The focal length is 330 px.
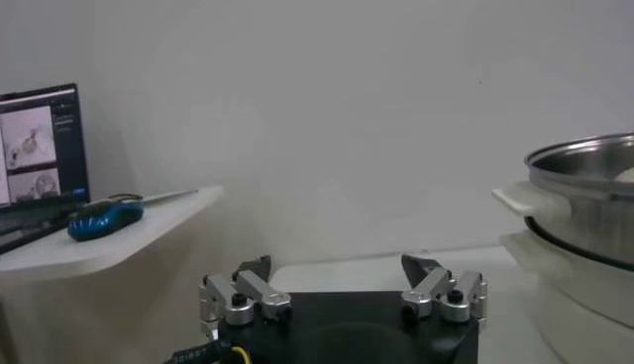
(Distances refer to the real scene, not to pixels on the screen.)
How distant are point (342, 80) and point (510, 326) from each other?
49.3cm

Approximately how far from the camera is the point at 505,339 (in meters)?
0.405

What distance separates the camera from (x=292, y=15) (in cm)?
63.0

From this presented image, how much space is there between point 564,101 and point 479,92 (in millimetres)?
148

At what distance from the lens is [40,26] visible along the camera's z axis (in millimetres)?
709

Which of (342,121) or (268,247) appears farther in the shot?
(268,247)

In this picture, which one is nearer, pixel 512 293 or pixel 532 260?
pixel 532 260

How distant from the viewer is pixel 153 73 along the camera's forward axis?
69.2cm

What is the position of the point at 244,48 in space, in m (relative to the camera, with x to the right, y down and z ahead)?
(-0.154, -0.275, 0.656)

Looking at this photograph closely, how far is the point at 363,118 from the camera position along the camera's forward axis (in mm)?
648

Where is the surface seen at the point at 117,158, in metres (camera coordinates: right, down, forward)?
(-0.466, -0.061, 0.742)

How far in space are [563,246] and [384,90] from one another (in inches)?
16.51

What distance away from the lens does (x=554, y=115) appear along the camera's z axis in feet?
1.952

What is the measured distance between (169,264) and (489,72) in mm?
806

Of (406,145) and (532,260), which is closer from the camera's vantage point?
(532,260)

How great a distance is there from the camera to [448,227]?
2.192 ft

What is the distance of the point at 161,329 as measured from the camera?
820 millimetres

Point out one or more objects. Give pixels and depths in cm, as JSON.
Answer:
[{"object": "monitor", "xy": [40, 138], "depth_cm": 63.7}]
